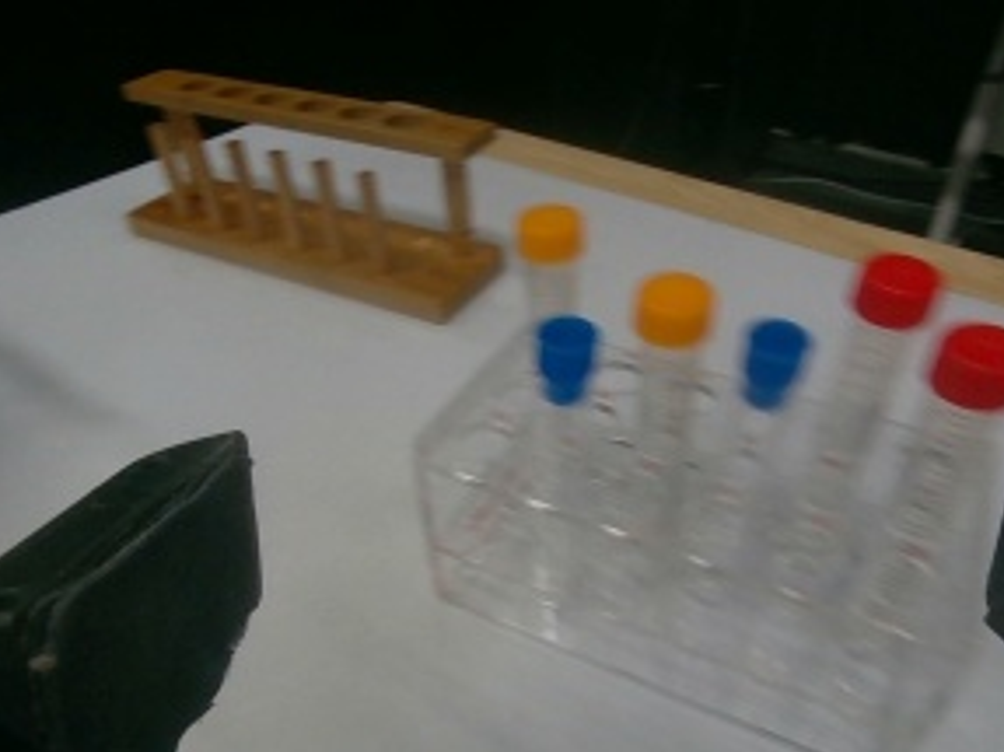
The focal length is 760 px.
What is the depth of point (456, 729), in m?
0.232
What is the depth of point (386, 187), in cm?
53.6
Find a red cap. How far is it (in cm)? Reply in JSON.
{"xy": [981, 369], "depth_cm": 16.0}
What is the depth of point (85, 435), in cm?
33.9
